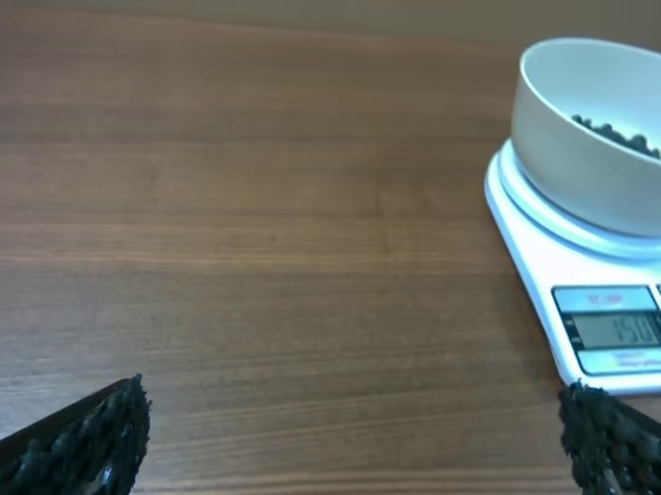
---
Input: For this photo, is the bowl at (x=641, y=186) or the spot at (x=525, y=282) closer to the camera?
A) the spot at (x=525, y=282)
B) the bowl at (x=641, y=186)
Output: B
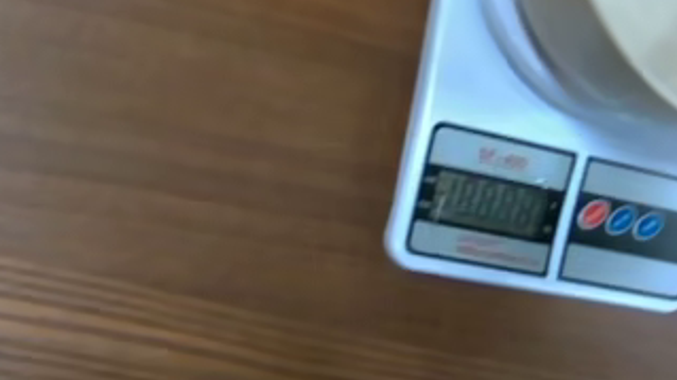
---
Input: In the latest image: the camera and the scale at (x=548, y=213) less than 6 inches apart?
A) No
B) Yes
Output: A
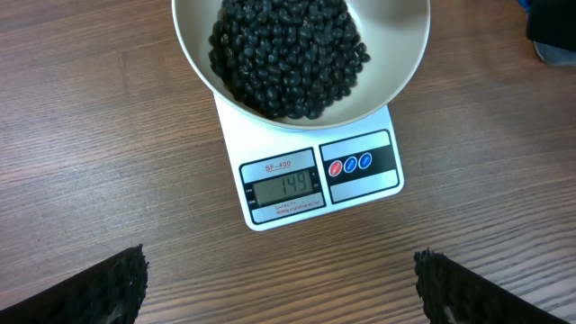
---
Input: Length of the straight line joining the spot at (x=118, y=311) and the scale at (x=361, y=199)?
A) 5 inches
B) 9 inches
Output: B
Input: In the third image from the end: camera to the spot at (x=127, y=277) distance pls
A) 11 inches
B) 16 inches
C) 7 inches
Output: A
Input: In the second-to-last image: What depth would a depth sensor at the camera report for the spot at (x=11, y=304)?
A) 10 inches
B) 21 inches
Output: A
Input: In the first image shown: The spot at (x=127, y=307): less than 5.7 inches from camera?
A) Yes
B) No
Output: B
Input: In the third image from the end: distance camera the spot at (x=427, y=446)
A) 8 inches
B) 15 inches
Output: A
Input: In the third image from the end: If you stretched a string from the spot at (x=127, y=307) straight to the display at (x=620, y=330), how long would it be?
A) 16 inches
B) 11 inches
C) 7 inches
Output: B
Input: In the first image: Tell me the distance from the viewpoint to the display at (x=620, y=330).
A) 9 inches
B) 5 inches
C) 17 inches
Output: A
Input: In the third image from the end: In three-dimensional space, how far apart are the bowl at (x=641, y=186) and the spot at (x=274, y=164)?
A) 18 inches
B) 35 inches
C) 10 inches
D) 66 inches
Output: C
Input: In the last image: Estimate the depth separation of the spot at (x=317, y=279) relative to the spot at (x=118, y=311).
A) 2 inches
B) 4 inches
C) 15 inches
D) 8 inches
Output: D
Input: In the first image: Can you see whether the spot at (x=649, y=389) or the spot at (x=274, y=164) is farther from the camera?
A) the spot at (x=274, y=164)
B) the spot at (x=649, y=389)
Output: A
